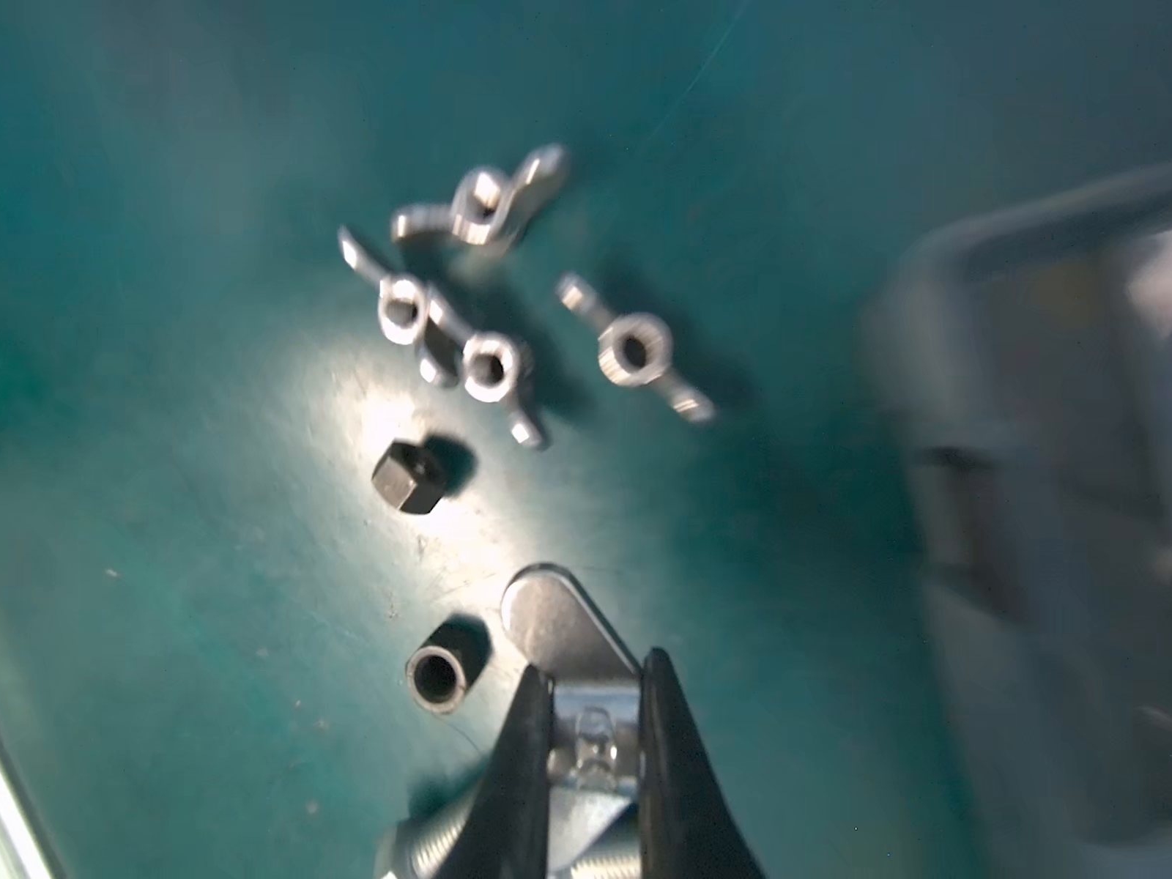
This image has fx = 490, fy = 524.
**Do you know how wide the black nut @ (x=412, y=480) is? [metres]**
roughly 0.021 m

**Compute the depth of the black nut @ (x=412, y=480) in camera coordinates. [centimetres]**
roughly 14.6 cm

